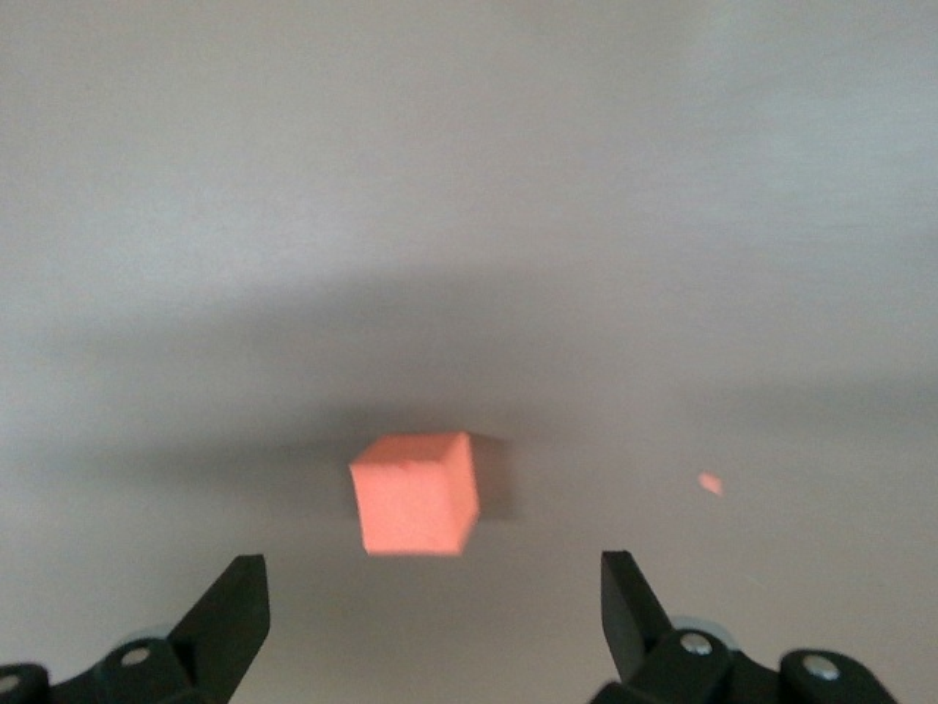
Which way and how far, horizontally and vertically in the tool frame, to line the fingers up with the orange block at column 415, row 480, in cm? The gripper should go 2.1 cm left and 3.4 cm down.
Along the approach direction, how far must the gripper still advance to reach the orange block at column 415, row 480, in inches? Around 6.6 in to go.
